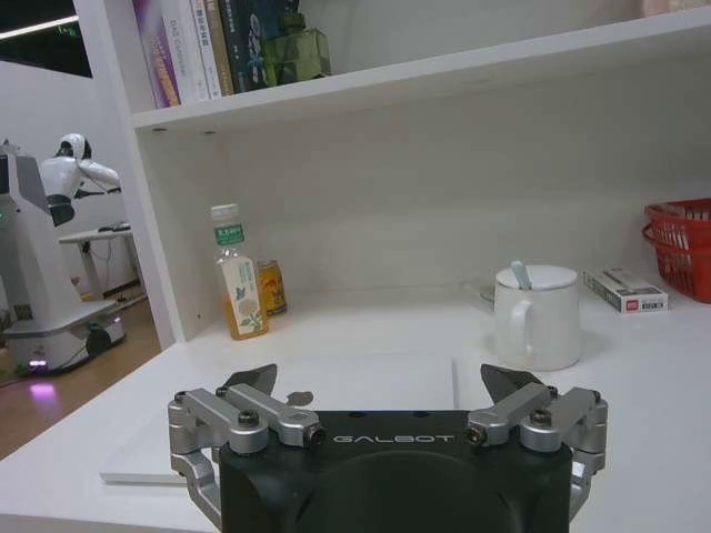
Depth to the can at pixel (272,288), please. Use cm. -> 73.7 cm
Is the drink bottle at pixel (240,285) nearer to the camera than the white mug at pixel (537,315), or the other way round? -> the white mug
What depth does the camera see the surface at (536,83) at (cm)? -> 68.7 cm
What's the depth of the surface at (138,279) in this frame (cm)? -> 452.0 cm
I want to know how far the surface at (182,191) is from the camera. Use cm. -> 70.4 cm
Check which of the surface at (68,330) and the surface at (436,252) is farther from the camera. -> the surface at (68,330)
